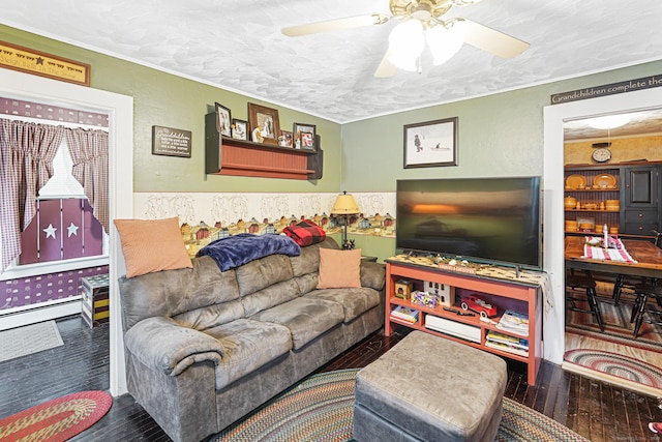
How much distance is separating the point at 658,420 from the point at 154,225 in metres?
3.58

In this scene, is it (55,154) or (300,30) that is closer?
(300,30)

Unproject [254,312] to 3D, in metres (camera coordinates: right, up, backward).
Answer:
(-0.63, -0.75, -2.61)

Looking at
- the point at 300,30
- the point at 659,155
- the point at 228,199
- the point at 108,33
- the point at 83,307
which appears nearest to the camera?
the point at 300,30

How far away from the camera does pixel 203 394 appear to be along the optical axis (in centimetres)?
174

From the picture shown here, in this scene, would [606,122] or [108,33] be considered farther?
[606,122]

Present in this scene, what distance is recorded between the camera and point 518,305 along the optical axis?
115 inches

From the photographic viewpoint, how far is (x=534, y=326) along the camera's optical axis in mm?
2410

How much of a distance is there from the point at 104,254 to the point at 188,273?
2.52 meters

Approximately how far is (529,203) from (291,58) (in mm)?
2172

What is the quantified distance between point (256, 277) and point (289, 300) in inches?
15.3

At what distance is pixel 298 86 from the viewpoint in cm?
288

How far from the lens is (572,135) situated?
486 cm

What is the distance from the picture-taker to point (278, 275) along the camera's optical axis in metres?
2.90

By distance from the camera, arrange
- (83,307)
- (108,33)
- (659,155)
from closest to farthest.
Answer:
(108,33) → (83,307) → (659,155)

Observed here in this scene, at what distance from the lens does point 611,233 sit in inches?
201

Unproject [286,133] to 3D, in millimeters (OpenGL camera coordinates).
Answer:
(-486, 950, -3426)

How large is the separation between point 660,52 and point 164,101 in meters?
3.64

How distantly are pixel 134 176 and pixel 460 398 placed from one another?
2584 millimetres

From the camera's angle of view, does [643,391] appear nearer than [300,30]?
No

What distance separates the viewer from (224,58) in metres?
2.32

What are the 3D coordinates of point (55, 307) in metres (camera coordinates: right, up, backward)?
(-3.15, -0.99, -3.63)

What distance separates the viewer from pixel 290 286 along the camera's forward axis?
2.96 meters
